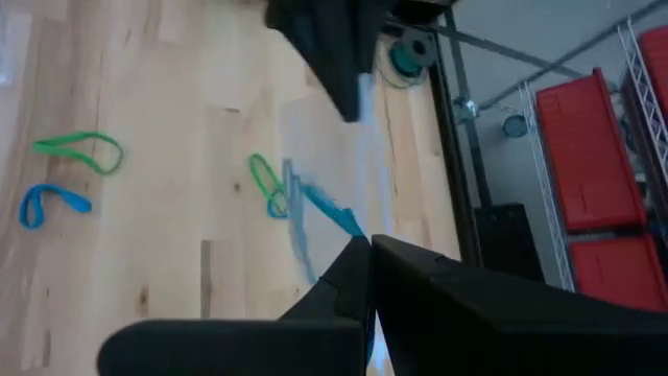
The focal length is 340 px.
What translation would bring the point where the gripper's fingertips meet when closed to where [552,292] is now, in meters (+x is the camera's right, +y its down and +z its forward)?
(0.025, -0.002, -0.054)

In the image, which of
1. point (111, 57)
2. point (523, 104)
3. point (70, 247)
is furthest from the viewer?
point (523, 104)

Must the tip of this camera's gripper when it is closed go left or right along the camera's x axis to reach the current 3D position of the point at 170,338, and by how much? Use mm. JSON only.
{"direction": "left", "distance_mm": 28}

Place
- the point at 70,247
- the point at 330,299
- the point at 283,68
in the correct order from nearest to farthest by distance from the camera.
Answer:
the point at 330,299, the point at 70,247, the point at 283,68

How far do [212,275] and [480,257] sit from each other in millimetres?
368

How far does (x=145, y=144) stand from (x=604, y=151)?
133.7cm

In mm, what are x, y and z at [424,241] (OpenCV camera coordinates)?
(124, 73, 476)

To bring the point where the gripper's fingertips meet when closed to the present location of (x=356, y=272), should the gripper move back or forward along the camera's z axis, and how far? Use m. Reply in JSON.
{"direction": "back", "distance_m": 0.031}

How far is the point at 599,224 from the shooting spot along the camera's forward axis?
1104mm

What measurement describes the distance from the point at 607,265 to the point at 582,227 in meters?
0.143

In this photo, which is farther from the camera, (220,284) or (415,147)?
(415,147)

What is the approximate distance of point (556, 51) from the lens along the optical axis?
228.1 centimetres

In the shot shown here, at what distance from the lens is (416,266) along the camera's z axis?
7.2cm

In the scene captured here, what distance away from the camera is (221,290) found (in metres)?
0.347

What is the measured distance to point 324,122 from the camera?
1.490 ft

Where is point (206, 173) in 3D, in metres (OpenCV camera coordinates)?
(-0.143, -0.018, 0.370)

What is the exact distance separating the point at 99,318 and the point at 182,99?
234 mm

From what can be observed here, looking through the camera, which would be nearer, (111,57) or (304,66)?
(111,57)

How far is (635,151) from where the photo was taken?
1080 millimetres

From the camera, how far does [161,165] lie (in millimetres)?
352

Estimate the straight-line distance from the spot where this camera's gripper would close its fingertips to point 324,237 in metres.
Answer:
0.303

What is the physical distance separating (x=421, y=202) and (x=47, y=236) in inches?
16.82

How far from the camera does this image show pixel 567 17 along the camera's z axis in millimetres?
2484

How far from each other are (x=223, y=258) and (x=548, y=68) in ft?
4.403

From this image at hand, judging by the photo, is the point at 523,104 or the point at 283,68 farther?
the point at 523,104

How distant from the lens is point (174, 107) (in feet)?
1.228

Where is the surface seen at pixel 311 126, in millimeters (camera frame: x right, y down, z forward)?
(-32, -83, 444)
